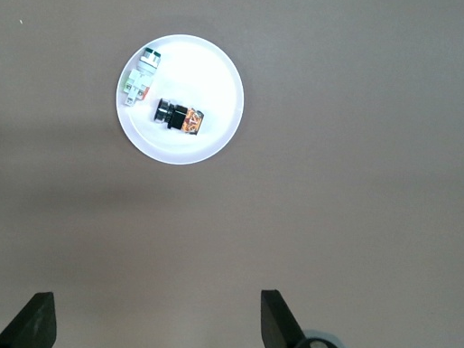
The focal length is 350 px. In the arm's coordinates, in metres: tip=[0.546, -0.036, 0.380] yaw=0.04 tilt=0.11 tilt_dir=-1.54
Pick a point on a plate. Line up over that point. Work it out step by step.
Plate: at (198, 78)
Where the gripper would land: (171, 155)
Error right in the image ≈ 0.041 m
Error up in the image ≈ 0.112 m
Image right, in the arm's axes = (cos(yaw), sin(yaw)) = (cos(0.04), sin(0.04)) = (0.999, 0.040)
Image up, in the arm's axes = (-sin(yaw), cos(yaw)) = (-0.040, 0.999)
Move = error right · image right + error up · image up = 0.041 · (0.999, 0.040) + 0.112 · (-0.040, 0.999) = (0.036, 0.114) m
Target = tip + move = (0.546, -0.036) + (0.036, 0.114) = (0.582, 0.078) m
Distance to move = √(0.036² + 0.114²) = 0.120 m
Lined up before moving (within 0.02 m)? 0.120 ≥ 0.02, so no
